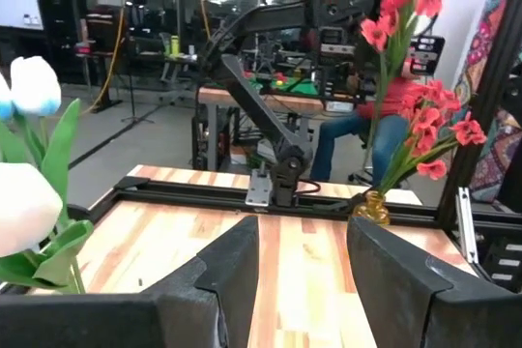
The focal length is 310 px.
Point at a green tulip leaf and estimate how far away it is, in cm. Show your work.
Location: (32, 140)
Opposite edges: (19, 113), (42, 159)
Apparent size = √((42 − 19)² + (159 − 113)²) = 51 px
True size ≈ 3.8 cm
Distance = focal length × true size ÷ apparent size = 310 × 3.8 ÷ 51 = 23.1 cm
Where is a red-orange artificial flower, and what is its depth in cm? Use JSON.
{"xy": [433, 169], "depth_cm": 42.8}
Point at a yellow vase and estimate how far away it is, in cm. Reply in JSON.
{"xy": [371, 209], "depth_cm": 54.4}
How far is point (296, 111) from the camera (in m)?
1.867
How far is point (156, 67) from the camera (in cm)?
454.5
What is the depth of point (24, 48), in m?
4.191
